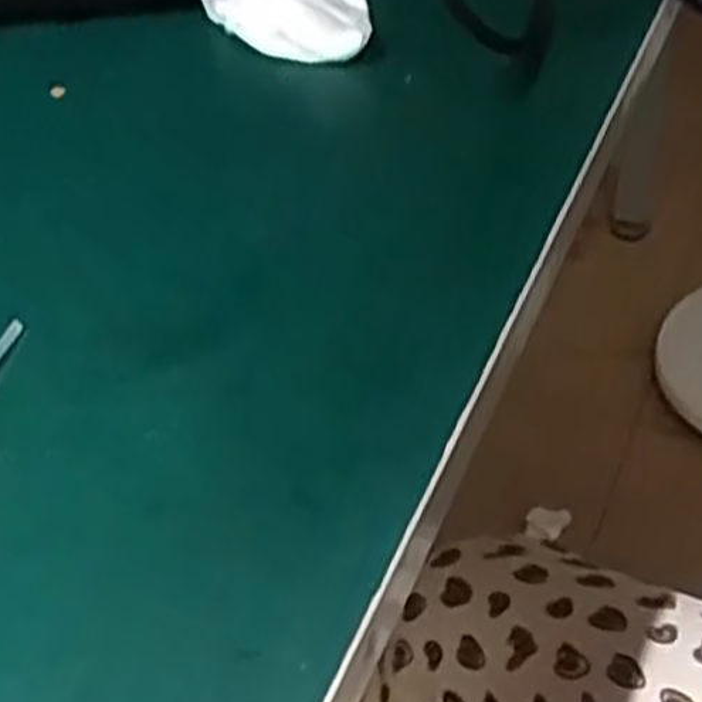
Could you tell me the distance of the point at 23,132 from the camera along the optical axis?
0.405 metres

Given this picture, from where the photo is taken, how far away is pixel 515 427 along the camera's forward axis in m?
1.063

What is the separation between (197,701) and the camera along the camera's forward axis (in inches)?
9.29

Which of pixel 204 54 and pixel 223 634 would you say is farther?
pixel 204 54

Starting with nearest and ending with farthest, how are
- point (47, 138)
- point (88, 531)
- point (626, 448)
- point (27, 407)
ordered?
point (88, 531) → point (27, 407) → point (47, 138) → point (626, 448)

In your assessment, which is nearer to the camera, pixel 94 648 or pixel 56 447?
pixel 94 648

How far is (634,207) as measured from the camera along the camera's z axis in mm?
1241

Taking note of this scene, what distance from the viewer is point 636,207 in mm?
1243

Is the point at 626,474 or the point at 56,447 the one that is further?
the point at 626,474

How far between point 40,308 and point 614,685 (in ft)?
0.971

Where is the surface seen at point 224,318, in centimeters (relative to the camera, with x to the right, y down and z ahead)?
(-3.6, -0.9, 32.2)

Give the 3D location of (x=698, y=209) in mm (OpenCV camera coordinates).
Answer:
(386, -157, 1230)

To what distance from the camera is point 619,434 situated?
1.058m

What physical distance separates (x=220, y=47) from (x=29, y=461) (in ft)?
0.660

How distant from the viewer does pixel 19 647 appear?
0.250 metres

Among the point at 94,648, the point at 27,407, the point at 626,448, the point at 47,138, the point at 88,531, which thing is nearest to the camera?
the point at 94,648

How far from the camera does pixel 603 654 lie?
1.598ft

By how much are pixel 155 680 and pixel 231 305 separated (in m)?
0.121

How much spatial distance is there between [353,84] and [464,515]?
73.6cm

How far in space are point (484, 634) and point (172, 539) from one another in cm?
29.2

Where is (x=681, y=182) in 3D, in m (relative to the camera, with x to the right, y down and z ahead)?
(0.355, -0.181, 1.192)

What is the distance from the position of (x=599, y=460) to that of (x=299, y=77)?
726 mm

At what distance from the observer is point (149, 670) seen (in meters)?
0.241
